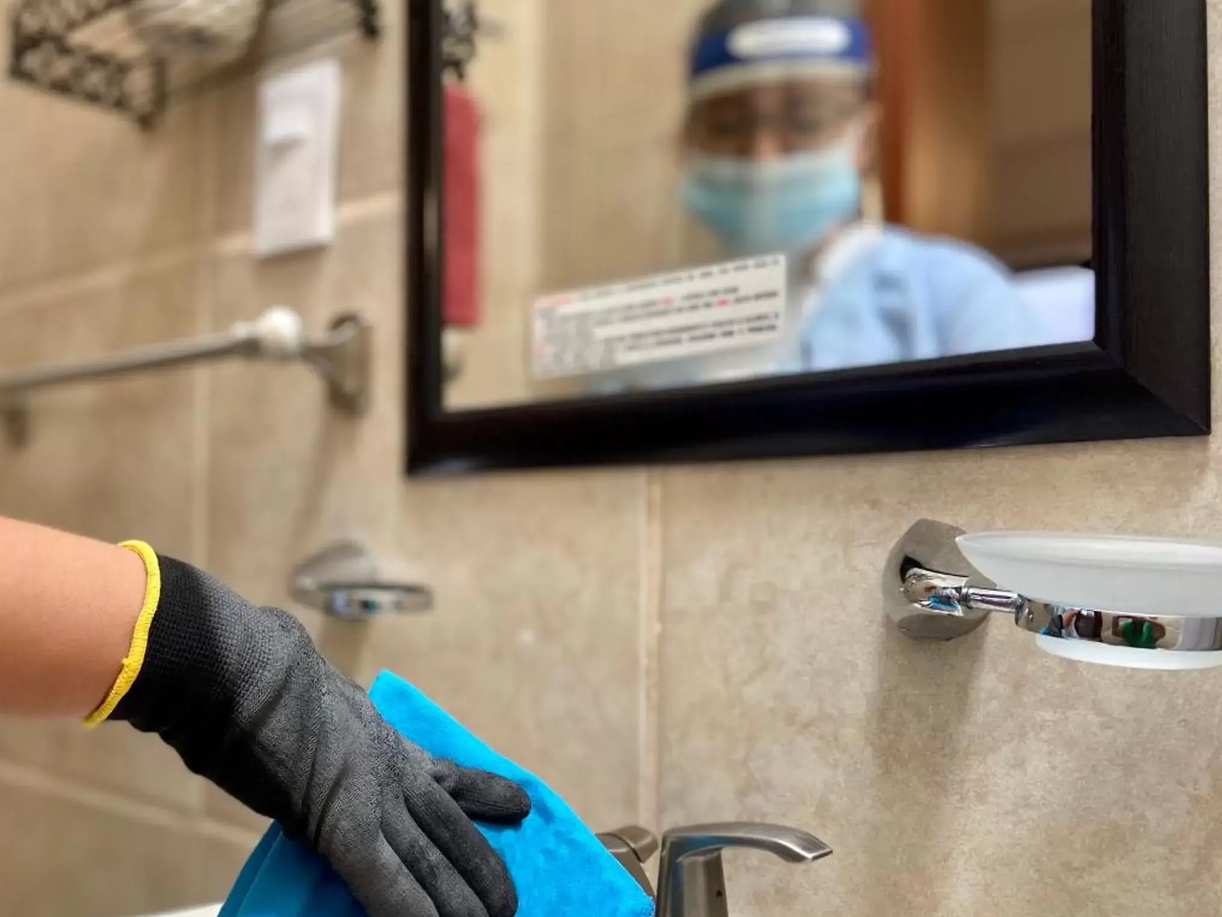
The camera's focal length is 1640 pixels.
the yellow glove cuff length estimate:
74 millimetres.
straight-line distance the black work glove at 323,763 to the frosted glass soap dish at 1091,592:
306 millimetres.
